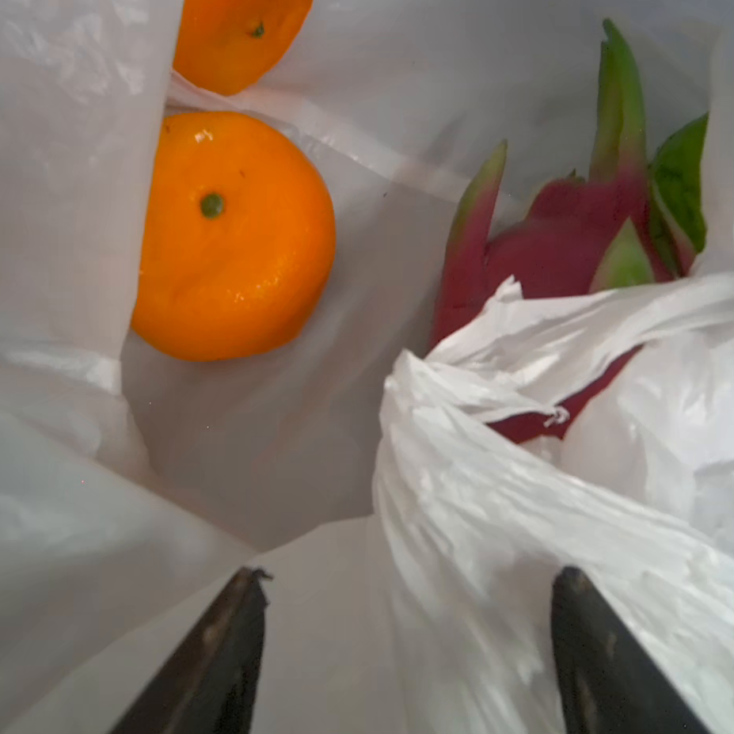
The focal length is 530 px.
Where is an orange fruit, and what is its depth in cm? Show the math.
Position in the image: (235, 263)
Opposite edges: (222, 358), (256, 120)
Span in the image = √((256 − 222)² + (358 − 120)²) = 240 px
True span ≈ 6.8 cm
Depth = focal length × true span / span in the image = 530 × 6.8 / 240 = 15.0 cm
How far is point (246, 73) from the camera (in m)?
0.206
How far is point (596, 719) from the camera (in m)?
0.078
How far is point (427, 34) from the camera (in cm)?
23.7
